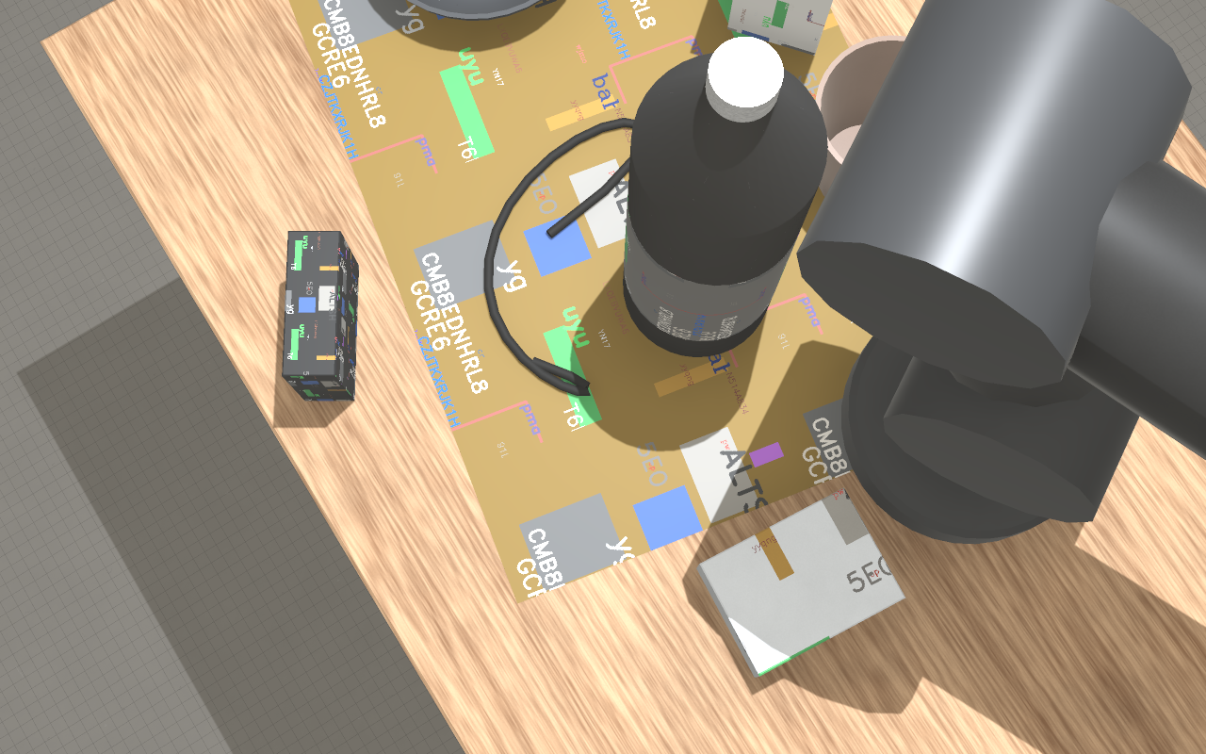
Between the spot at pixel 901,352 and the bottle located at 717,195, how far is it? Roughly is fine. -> 25cm
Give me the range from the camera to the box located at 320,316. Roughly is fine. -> 84cm
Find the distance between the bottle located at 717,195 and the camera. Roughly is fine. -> 66cm
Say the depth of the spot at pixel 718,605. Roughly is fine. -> 86cm
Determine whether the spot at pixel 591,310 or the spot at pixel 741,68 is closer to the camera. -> the spot at pixel 741,68
